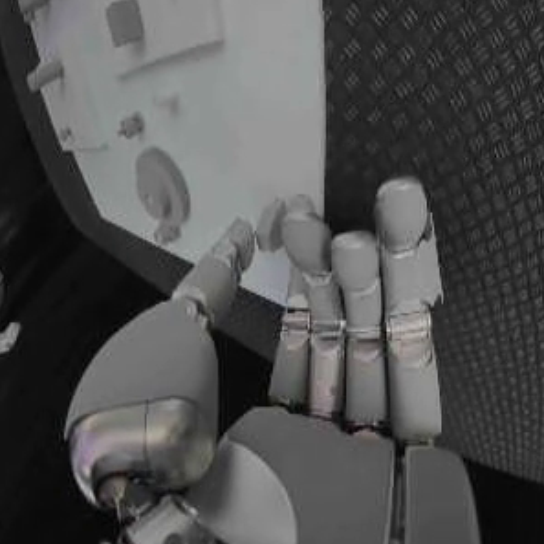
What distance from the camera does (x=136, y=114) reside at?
17.2 cm

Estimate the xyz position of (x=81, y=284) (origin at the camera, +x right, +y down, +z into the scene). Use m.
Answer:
(-0.895, 0.051, 0.962)

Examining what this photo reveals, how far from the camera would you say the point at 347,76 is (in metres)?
0.093

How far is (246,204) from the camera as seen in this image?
0.174m

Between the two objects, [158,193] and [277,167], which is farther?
[158,193]

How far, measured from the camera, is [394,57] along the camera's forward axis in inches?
3.08

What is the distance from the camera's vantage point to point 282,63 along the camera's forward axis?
105 mm

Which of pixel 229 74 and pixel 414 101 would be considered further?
pixel 229 74

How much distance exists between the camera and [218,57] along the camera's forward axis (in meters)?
0.117

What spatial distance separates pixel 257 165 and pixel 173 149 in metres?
0.078

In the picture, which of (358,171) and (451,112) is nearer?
(451,112)

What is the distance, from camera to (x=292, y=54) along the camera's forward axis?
10.0 centimetres

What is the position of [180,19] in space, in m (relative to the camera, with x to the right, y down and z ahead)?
(-0.049, -0.110, 0.102)

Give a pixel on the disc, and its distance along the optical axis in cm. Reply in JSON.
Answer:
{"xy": [160, 182], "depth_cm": 18.8}

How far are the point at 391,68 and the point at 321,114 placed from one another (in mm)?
39

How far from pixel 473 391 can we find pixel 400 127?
16.9 cm

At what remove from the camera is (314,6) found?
0.083 meters
